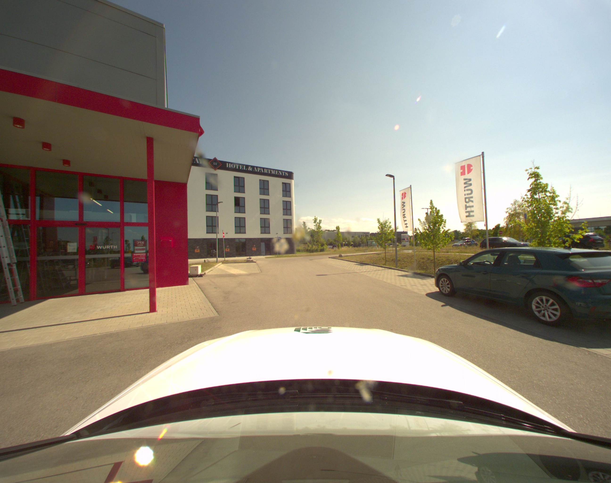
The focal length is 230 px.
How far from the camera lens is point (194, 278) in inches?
434

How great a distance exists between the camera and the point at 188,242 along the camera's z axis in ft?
30.0

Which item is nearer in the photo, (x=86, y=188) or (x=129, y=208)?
(x=129, y=208)

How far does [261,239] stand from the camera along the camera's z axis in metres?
37.4

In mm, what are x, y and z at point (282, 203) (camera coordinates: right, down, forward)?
(-4737, -6301, 39621)

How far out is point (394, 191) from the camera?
49.0 feet

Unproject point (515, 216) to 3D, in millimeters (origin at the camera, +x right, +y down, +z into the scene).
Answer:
(9598, -1077, 10659)

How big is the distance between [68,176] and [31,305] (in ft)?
13.8

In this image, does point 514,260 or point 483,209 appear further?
point 483,209

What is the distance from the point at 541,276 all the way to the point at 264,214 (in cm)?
3590

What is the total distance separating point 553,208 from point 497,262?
7.56m

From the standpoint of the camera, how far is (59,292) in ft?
23.9

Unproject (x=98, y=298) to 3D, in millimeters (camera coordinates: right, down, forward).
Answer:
(-6418, 1748, 6943)

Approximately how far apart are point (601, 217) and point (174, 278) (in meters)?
90.9

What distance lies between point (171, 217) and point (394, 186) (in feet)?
41.7

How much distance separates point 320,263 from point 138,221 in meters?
13.6

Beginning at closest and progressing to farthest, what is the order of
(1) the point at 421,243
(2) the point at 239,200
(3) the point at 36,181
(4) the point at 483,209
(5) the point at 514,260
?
(5) the point at 514,260 < (3) the point at 36,181 < (4) the point at 483,209 < (1) the point at 421,243 < (2) the point at 239,200

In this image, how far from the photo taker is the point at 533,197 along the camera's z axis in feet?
34.4

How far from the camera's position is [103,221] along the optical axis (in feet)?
25.7

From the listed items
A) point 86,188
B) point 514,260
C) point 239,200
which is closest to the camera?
point 514,260

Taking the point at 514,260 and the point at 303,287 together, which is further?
the point at 303,287

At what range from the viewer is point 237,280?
10.2m

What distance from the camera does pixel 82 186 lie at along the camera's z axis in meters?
9.01
